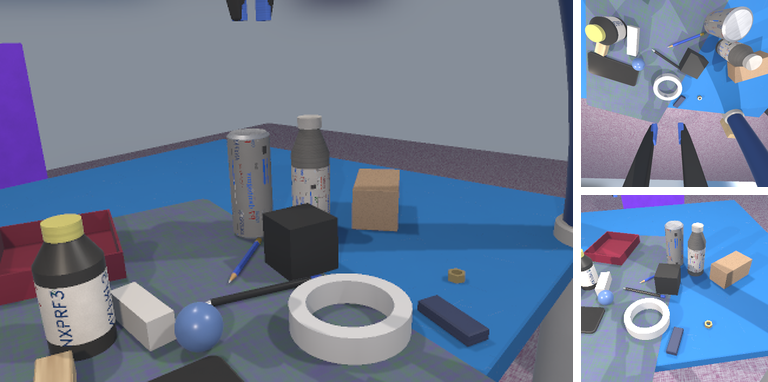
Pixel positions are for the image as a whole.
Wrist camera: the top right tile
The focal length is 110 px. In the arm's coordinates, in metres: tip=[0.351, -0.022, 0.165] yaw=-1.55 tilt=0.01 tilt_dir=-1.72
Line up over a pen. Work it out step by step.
Pen: at (666, 59)
Where the gripper would land: (669, 62)
Error right in the image ~ -0.010 m
Error up in the image ~ 0.011 m
Image right, in the arm's axes = (cos(yaw), sin(yaw)) = (cos(-1.55), sin(-1.55)) = (0.021, -1.000)
Image up, in the arm's axes = (-sin(yaw), cos(yaw)) = (1.000, 0.021)
Move = error right * image right + error up * image up = -0.010 * (0.021, -1.000) + 0.011 * (1.000, 0.021) = (0.011, 0.010) m
Target = tip + move = (0.351, -0.022) + (0.011, 0.010) = (0.362, -0.012) m
Distance to move = sqrt(0.011**2 + 0.010**2) = 0.015 m
Lined up to begin with (within 0.02 m)? 0.015 < 0.02, so yes
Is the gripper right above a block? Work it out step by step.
Block: at (692, 64)
Where the gripper would land: (669, 62)
Error right in the image ~ 0.067 m
Error up in the image ~ 0.011 m
Image right, in the arm's axes = (cos(yaw), sin(yaw)) = (cos(-1.55), sin(-1.55)) = (0.021, -1.000)
Image up, in the arm's axes = (-sin(yaw), cos(yaw)) = (1.000, 0.021)
Move = error right * image right + error up * image up = 0.067 * (0.021, -1.000) + 0.011 * (1.000, 0.021) = (0.012, -0.067) m
Target = tip + move = (0.351, -0.022) + (0.012, -0.067) = (0.363, -0.089) m
Distance to move = sqrt(0.012**2 + (-0.067)**2) = 0.068 m
Lined up (within 0.02 m)? 0.068 >= 0.02, so no
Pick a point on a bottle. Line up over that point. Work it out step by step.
Bottle: at (606, 30)
Where the gripper would land: (669, 62)
Error right in the image ~ -0.123 m
Error up in the image ~ 0.102 m
Image right, in the arm's axes = (cos(yaw), sin(yaw)) = (cos(-1.55), sin(-1.55)) = (0.021, -1.000)
Image up, in the arm's axes = (-sin(yaw), cos(yaw)) = (1.000, 0.021)
Move = error right * image right + error up * image up = -0.123 * (0.021, -1.000) + 0.102 * (1.000, 0.021) = (0.099, 0.125) m
Target = tip + move = (0.351, -0.022) + (0.099, 0.125) = (0.450, 0.103) m
Distance to move = sqrt(0.099**2 + 0.125**2) = 0.159 m
Lined up to begin with (within 0.02 m)? 0.159 >= 0.02, so no
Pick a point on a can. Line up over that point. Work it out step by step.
Can: at (729, 23)
Where the gripper would land: (669, 62)
Error right in the image ~ 0.110 m
Error up in the image ~ 0.108 m
Image right, in the arm's axes = (cos(yaw), sin(yaw)) = (cos(-1.55), sin(-1.55)) = (0.021, -1.000)
Image up, in the arm's axes = (-sin(yaw), cos(yaw)) = (1.000, 0.021)
Move = error right * image right + error up * image up = 0.110 * (0.021, -1.000) + 0.108 * (1.000, 0.021) = (0.110, -0.108) m
Target = tip + move = (0.351, -0.022) + (0.110, -0.108) = (0.461, -0.130) m
Distance to move = sqrt(0.110**2 + (-0.108)**2) = 0.154 m
Lined up to begin with (within 0.02 m)? 0.154 >= 0.02, so no
